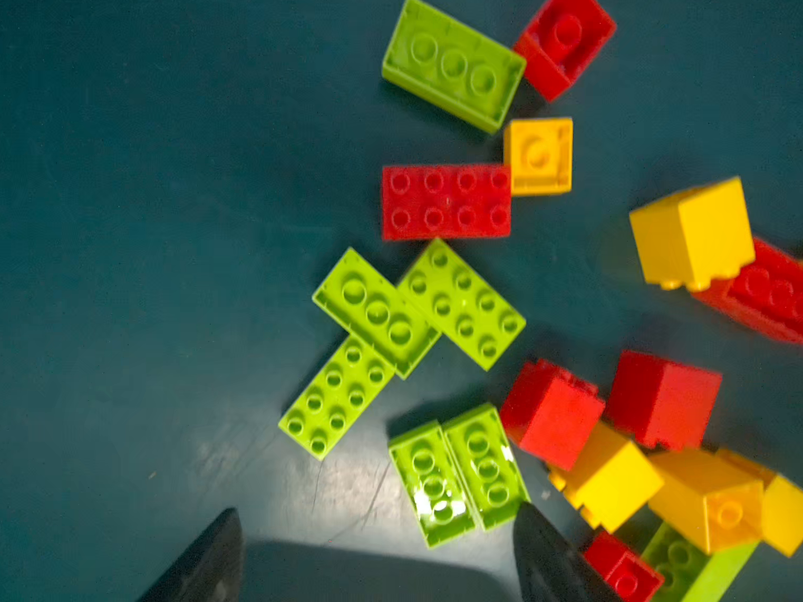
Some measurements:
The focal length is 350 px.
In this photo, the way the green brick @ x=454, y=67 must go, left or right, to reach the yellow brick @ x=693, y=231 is right.
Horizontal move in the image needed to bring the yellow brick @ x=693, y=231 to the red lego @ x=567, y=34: left.
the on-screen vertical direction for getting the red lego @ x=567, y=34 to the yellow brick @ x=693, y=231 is down
